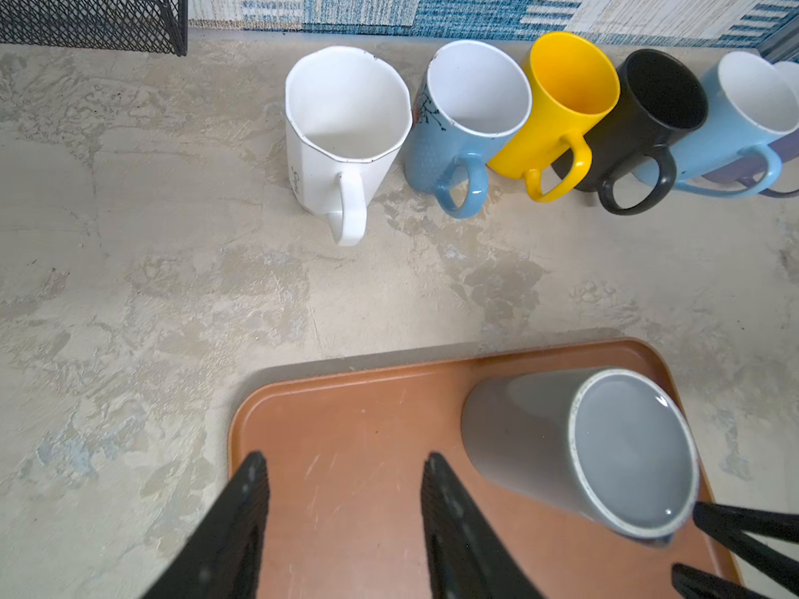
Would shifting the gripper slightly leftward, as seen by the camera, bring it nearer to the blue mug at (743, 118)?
No.
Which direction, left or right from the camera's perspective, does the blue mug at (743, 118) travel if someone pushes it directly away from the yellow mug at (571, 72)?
Right.
